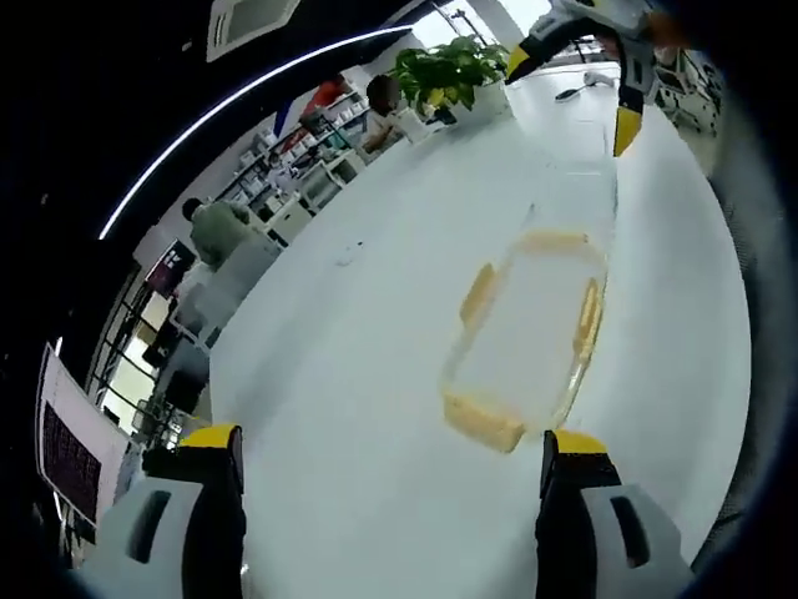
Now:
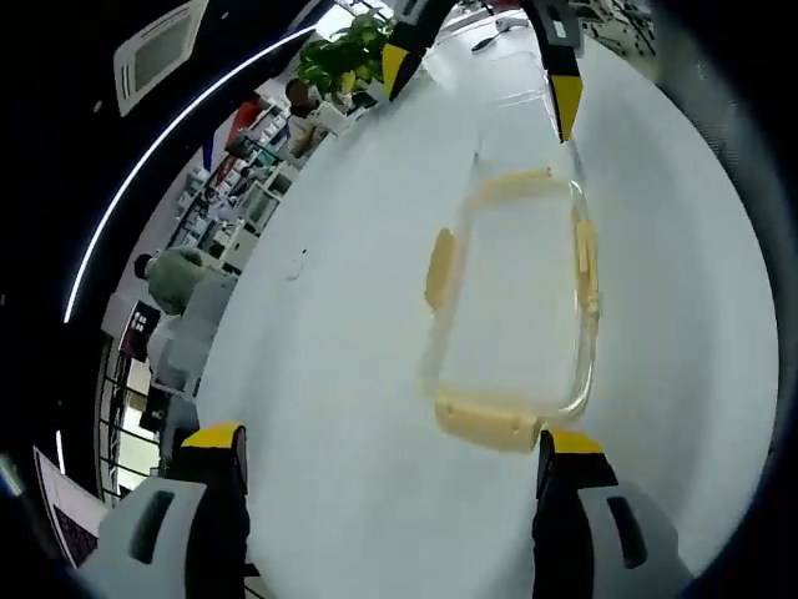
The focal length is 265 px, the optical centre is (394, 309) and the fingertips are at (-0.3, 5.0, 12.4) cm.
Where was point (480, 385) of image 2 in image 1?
[484, 391]
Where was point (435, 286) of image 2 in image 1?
[470, 310]
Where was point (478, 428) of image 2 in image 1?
[473, 424]
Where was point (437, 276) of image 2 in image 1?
[472, 302]
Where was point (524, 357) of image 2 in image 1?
[523, 378]
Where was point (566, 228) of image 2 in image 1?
[583, 290]
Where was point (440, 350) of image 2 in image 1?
[459, 360]
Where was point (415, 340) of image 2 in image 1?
[441, 347]
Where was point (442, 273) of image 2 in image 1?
[477, 301]
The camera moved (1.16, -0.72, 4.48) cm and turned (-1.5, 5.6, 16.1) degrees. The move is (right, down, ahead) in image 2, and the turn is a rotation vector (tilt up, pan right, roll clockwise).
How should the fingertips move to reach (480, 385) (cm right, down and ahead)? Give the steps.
In image 1: (484, 391)
Lens distortion: small
Without the rotation = (484, 391) rotated by (1.5, -5.6, -16.1) degrees = (473, 358)
Disparity in y = 358 - 385 = -27 px
Pixels from centre = 358 - 309 = 49 px
Depth = (focal length * move down - pixels from centre * move ahead) / disparity = (265 * (-0.72) - 49 * 4.48) / (-27) = (-190.8 - 219.52) / (-27) = -410.32 / (-27) = 15.2 cm
Right of the camera: about 5.3 cm
Down from the camera: about 4.7 cm
Offset = (right, down, depth) - fingertips = (5.3, 4.7, 15.2) - (-0.3, 5.0, 12.4) = (5.6, -0.3, 2.8) cm
Between the fingers? no
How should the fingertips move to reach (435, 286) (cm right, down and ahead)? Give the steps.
In image 1: (470, 310)
Lens distortion: small
Without the rotation = (470, 310) rotated by (1.5, -5.6, -16.1) degrees = (439, 286)
Disparity in x = 439 - 435 = 4 px, too small to triangulate
Depth: about 17.8 cm
Right of the camera = (x - centre x) * depth / focal length = (435 - 394) * 17.8 / 265 = 2.8 cm
Down from the camera = (y - centre y) * depth / focal length = (286 - 309) * 17.8 / 265 = -1.5 cm
Offset = (right, down, depth) - fingertips = (2.8, -1.5, 17.8) - (-0.3, 5.0, 12.4) = (3.1, -6.5, 5.4) cm
Between the fingers? no
